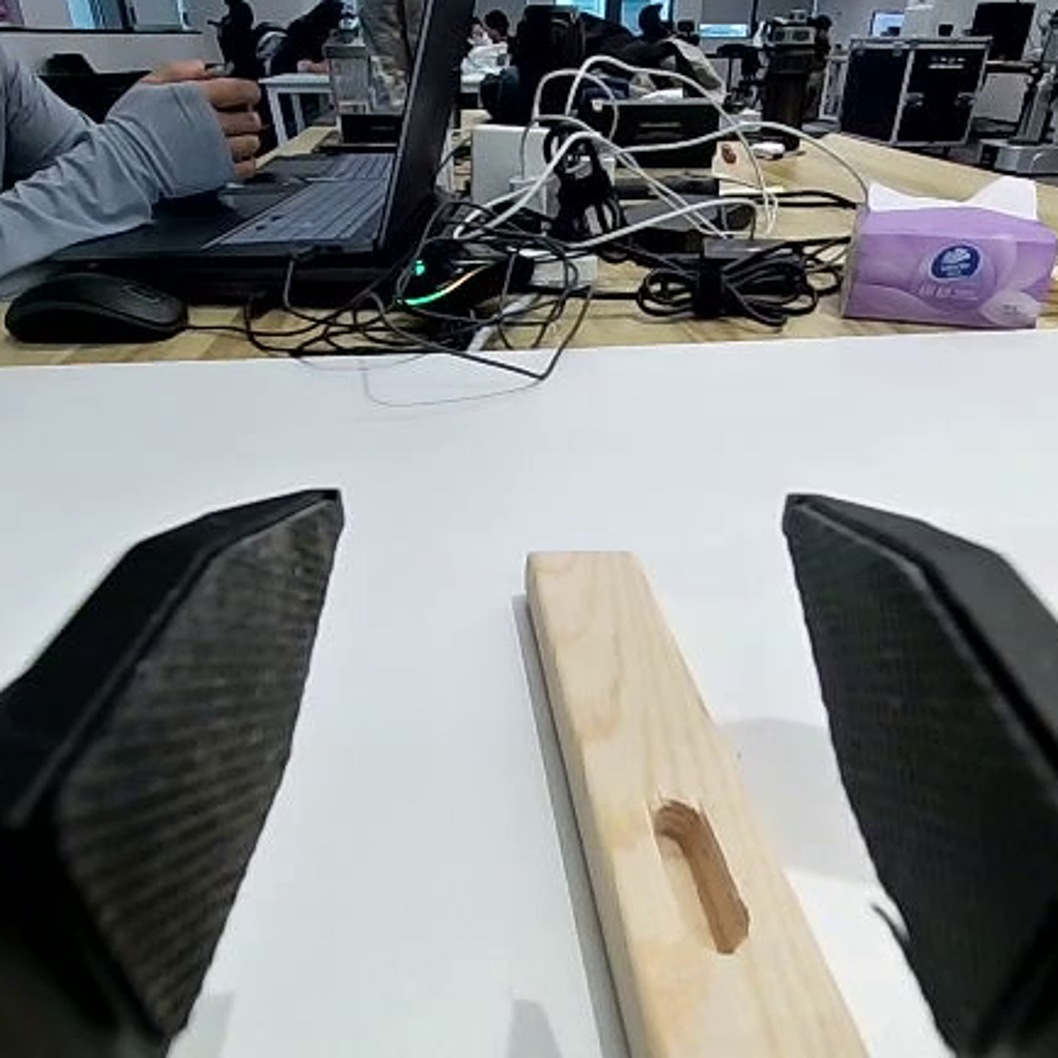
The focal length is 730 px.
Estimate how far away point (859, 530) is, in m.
0.080
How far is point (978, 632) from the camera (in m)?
0.061
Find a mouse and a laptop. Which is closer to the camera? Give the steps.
Mouse: pixel (71, 308), depth ≈ 46.1 cm
Laptop: pixel (337, 218), depth ≈ 63.4 cm
Depths: 46.1 < 63.4
Closer: mouse
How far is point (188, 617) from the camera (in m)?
0.063
